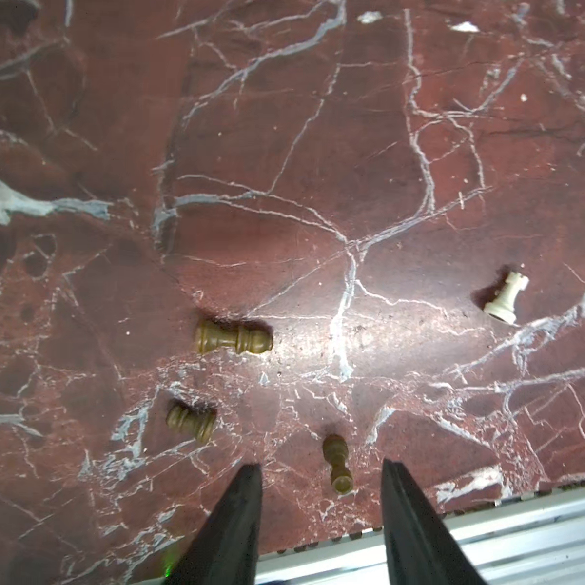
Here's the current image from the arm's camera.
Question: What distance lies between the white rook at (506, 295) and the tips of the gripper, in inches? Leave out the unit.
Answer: 6.3

